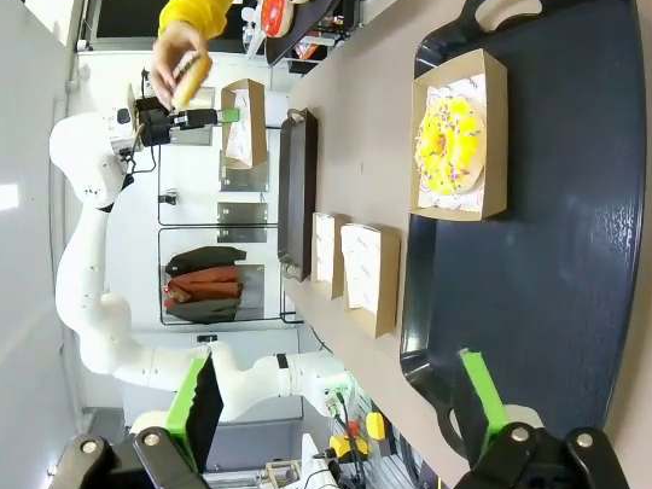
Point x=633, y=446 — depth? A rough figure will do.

Close to 22 centimeters.

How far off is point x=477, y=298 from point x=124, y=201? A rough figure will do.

426 centimeters or so.

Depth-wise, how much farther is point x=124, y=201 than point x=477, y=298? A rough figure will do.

364 centimeters behind.

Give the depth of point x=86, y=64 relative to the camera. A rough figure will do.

Roughly 374 centimeters from the viewpoint.

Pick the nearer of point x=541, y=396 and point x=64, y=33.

Point x=541, y=396, it seems.

